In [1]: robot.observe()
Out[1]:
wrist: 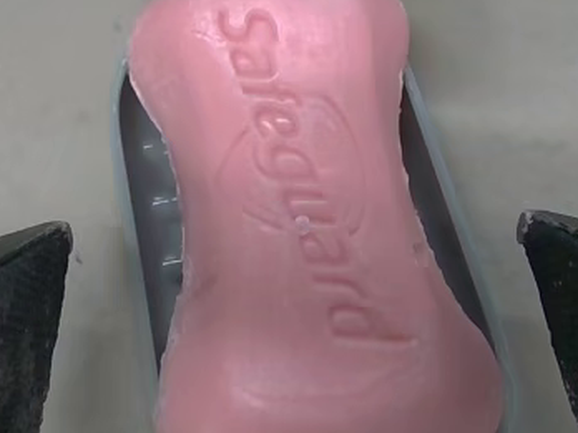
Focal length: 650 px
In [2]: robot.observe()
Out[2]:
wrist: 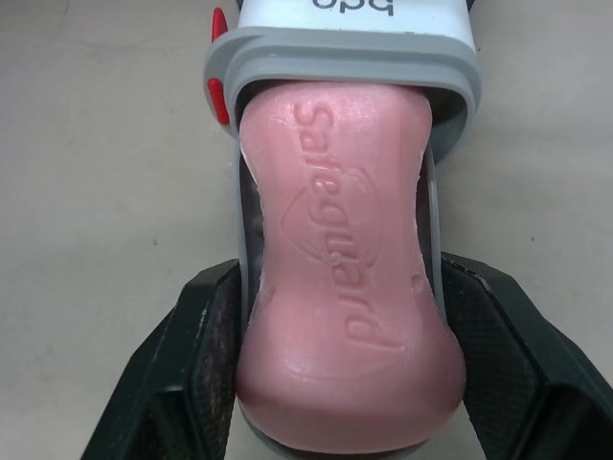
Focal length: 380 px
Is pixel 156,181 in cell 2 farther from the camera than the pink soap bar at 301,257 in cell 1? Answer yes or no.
Yes.
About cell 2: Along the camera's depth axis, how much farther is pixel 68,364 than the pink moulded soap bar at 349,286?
About 3.4cm.
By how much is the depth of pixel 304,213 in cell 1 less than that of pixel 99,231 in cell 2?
2.9cm.
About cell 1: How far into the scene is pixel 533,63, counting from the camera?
About 13.2cm.
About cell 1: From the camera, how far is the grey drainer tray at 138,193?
About 11.8cm.
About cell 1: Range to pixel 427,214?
About 11.7cm.
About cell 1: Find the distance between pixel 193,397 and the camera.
About 8.3cm.
